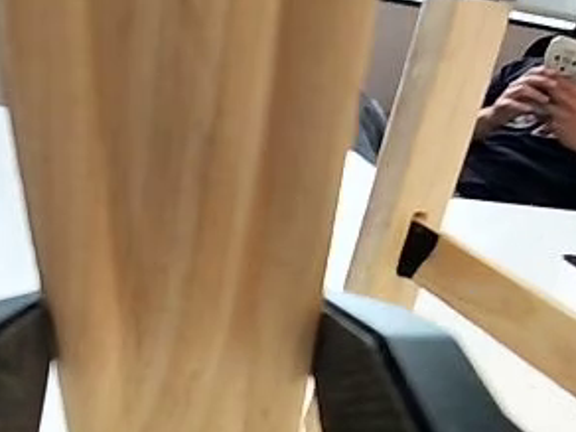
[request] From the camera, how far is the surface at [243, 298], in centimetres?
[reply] About 8.9 centimetres.
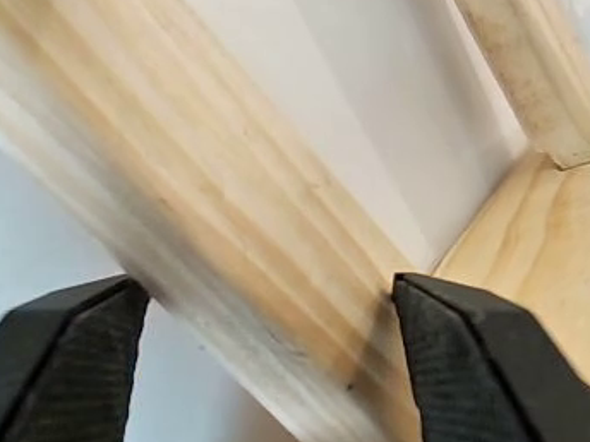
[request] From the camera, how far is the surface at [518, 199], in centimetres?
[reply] About 20.3 centimetres.
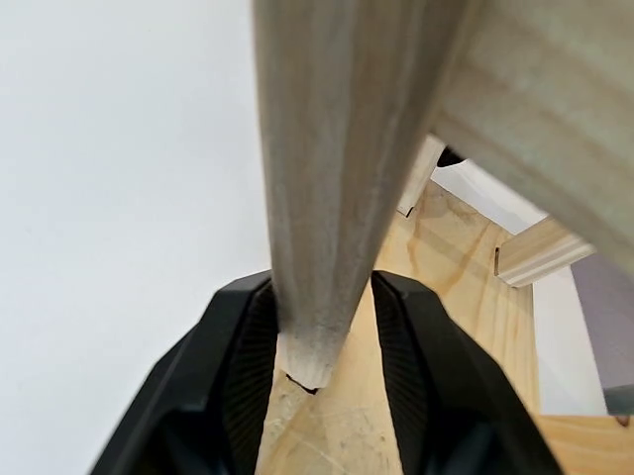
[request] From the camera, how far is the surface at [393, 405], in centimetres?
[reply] About 7.4 centimetres.
